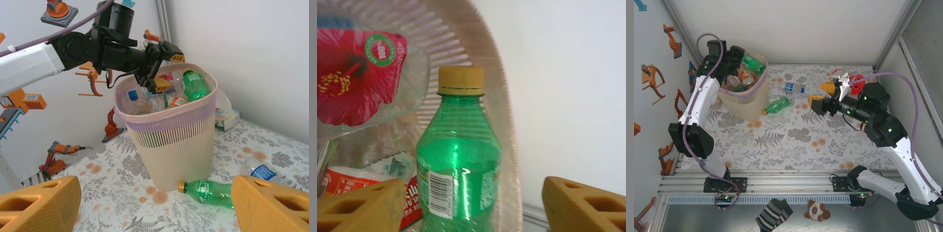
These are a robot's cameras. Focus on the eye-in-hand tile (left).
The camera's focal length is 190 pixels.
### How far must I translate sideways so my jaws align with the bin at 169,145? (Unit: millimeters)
33 mm to the right.

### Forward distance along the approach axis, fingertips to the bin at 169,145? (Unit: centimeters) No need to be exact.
31 cm forward.

